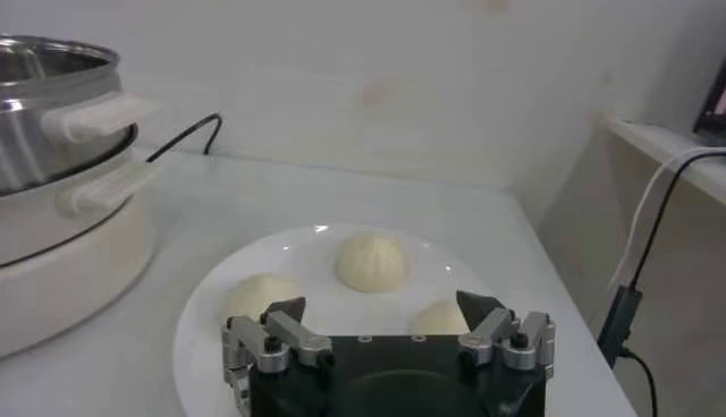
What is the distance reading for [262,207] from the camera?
56.7cm

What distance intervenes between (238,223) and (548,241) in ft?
1.927

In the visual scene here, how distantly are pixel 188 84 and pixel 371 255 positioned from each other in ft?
1.570

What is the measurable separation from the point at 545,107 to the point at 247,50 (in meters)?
0.504

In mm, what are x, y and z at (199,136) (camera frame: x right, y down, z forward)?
(-317, -149, 706)

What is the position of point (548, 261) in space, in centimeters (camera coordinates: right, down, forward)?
(24.9, 6.3, 50.8)

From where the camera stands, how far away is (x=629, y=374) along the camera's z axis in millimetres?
801

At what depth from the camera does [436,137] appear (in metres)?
0.663

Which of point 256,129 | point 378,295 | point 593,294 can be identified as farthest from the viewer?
point 593,294

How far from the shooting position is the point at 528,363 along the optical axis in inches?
5.74

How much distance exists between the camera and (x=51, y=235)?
300mm

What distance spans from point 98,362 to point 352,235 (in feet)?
0.954

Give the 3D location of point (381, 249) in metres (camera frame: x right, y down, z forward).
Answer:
(0.018, 0.040, 0.436)

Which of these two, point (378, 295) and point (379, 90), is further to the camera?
point (379, 90)

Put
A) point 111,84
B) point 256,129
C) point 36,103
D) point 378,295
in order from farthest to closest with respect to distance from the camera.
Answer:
point 256,129 > point 378,295 > point 111,84 > point 36,103

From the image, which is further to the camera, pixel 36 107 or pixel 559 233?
pixel 559 233

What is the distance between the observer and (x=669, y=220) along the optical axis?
0.664 m

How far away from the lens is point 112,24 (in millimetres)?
618

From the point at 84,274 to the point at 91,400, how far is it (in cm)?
10.8

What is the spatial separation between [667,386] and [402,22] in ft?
3.142

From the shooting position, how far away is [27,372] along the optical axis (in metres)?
0.312

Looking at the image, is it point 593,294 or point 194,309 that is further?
point 593,294

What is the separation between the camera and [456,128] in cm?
65.1
